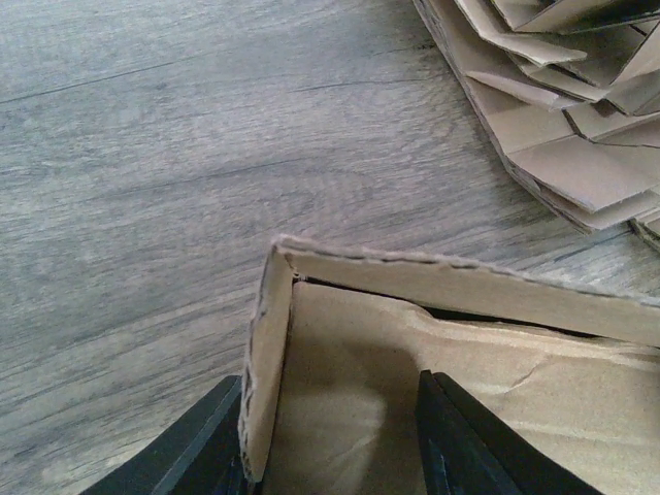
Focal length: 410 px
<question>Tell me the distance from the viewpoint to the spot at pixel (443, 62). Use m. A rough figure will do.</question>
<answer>0.26</answer>
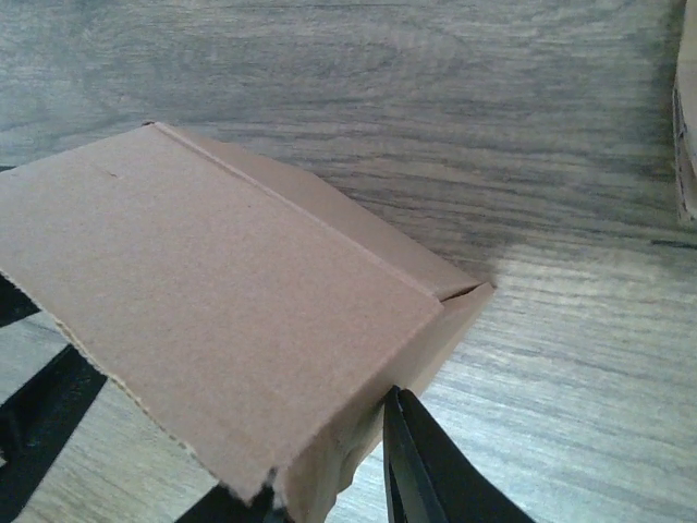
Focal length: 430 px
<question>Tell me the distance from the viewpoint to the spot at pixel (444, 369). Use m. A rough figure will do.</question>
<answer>0.20</answer>
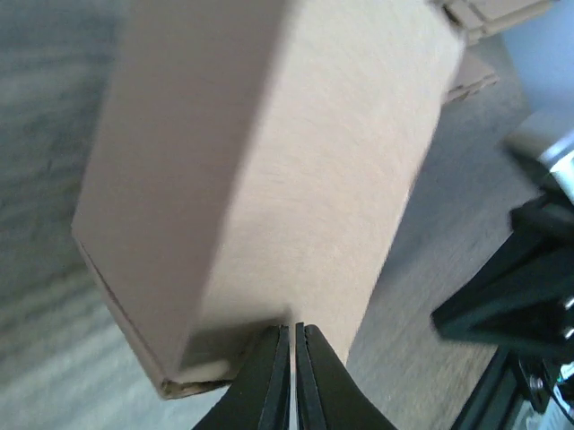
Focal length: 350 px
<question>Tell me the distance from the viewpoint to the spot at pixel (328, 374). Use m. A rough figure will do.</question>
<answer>0.06</answer>
